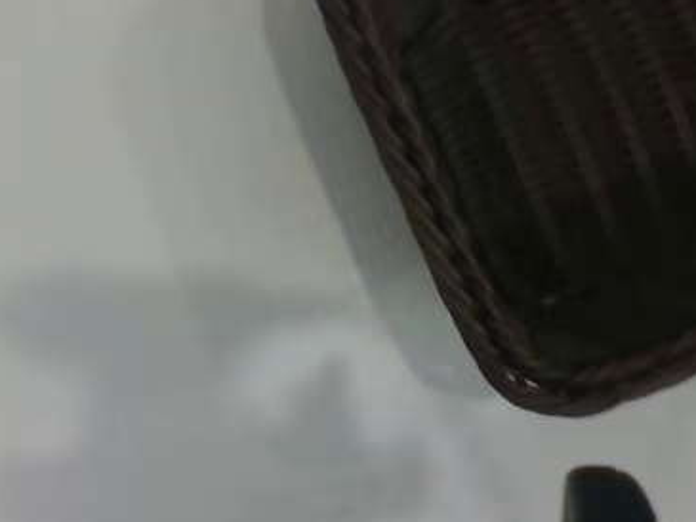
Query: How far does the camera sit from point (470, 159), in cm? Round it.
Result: The depth is 47 cm.
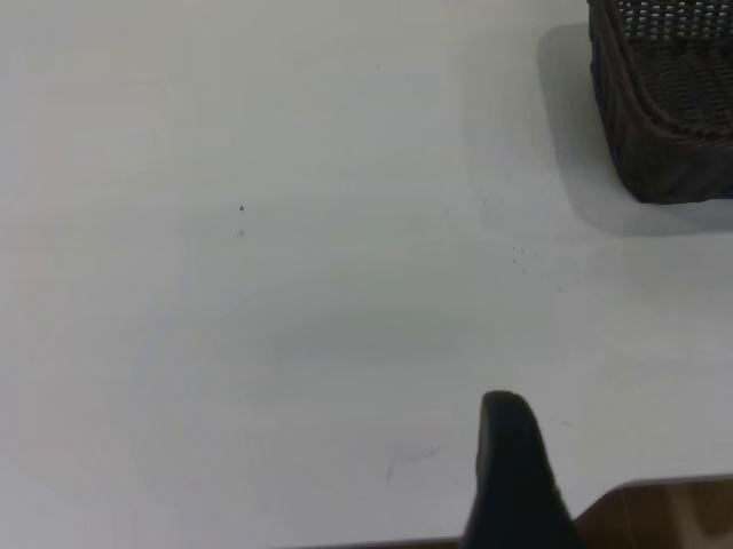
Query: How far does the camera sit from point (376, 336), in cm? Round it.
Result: The depth is 47 cm.
